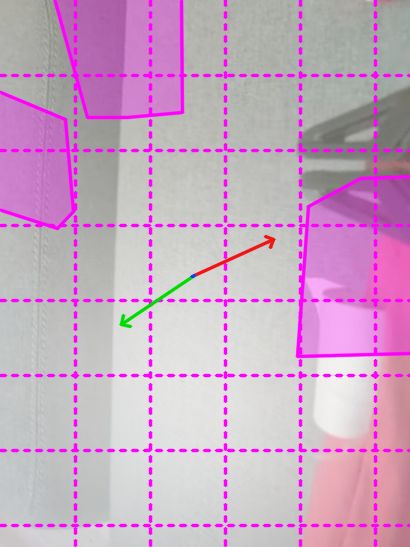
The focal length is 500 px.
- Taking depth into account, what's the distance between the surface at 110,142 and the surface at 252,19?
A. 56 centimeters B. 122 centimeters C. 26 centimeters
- C
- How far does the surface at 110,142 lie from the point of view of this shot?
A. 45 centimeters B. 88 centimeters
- A
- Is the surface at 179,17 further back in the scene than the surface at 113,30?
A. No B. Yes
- A
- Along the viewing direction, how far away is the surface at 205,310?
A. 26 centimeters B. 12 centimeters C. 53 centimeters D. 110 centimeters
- A
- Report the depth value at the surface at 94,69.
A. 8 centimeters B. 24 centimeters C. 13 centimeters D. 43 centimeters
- D
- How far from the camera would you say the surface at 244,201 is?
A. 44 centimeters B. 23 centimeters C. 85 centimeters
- B
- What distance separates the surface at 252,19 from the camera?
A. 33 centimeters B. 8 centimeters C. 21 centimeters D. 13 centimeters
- C
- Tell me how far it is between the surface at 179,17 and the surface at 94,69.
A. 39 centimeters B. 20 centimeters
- B
